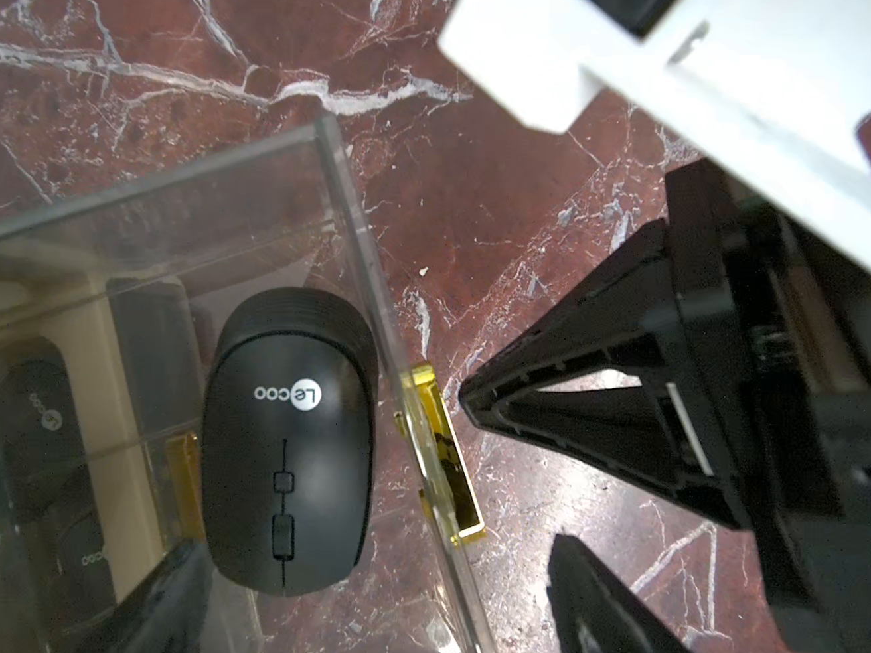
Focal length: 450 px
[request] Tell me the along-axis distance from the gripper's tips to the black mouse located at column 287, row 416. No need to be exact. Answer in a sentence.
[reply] The forward offset of the black mouse located at column 287, row 416 from the gripper's fingertips along the gripper's pointing direction is 46 millimetres.
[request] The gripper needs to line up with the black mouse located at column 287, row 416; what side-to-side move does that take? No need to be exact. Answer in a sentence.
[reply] To line the gripper up with the black mouse located at column 287, row 416, it needs to move 28 millimetres to the left.
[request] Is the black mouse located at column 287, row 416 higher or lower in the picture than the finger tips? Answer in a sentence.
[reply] The black mouse located at column 287, row 416 is higher in the picture.
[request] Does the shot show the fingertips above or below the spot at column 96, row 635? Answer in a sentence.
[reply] In the shot, the fingertips are above the spot at column 96, row 635.
